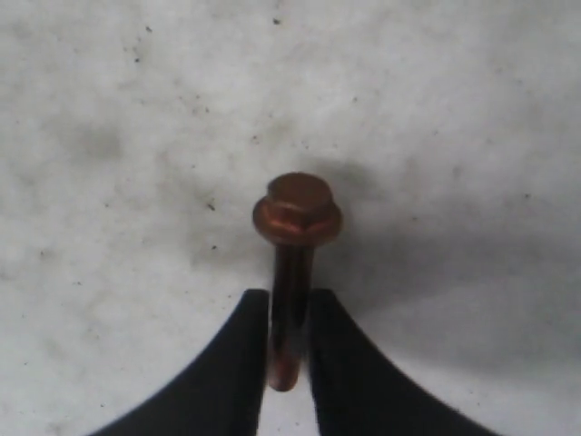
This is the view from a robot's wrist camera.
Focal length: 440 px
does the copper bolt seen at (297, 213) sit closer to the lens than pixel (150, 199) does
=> yes
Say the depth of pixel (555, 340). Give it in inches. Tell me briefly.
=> Pixel (555, 340) is at a depth of 4.7 in.
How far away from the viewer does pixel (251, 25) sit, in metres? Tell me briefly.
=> The z-distance from the camera to pixel (251, 25) is 0.101 m.
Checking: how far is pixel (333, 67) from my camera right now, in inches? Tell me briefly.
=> Along the camera's viewing axis, pixel (333, 67) is 4.0 in out.
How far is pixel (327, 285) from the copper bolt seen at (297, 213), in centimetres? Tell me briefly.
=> Taking depth into account, pixel (327, 285) and the copper bolt seen at (297, 213) are 4.0 cm apart.
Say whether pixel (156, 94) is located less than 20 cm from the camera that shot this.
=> yes
